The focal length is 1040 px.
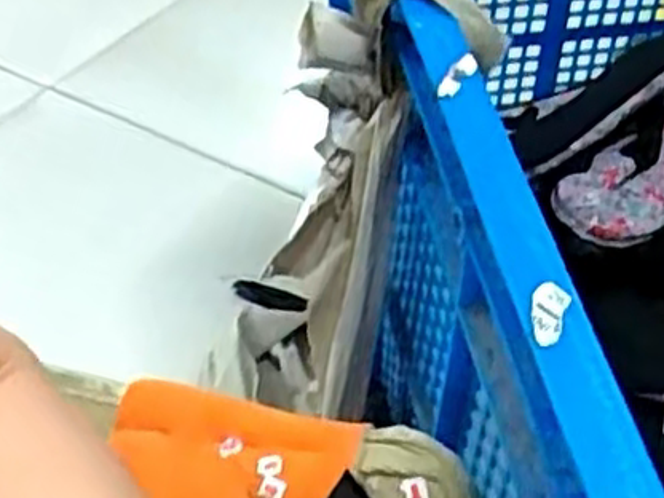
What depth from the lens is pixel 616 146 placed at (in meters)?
0.830

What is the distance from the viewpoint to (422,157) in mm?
528

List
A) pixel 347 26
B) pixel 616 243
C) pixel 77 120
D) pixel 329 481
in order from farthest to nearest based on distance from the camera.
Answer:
pixel 77 120, pixel 616 243, pixel 347 26, pixel 329 481

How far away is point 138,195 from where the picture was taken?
1261 millimetres

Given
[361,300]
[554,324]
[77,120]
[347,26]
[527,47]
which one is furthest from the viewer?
[77,120]

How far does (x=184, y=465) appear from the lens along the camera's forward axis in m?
0.490

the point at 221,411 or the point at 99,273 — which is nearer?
the point at 221,411

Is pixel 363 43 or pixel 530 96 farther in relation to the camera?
pixel 530 96

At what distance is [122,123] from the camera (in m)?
1.240

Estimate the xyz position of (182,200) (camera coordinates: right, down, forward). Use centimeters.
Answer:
(-16.9, -5.7, 123.4)

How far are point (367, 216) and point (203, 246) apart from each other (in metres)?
0.689

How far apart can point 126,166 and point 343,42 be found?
2.580 feet

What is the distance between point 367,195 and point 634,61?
17.05 inches

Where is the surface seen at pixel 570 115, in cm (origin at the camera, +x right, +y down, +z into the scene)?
(19.4, -10.9, 83.1)

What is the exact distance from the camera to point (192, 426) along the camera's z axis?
0.493m

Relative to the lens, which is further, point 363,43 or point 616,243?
point 616,243

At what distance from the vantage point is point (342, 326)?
0.637 metres

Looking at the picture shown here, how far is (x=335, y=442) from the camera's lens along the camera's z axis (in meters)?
0.450

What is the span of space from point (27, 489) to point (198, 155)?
910 mm

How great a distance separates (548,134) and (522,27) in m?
0.104

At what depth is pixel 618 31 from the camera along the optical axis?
2.900 feet

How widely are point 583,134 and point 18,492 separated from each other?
0.575 meters

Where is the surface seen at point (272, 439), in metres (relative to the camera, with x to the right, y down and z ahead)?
(-0.025, 0.082, 0.466)
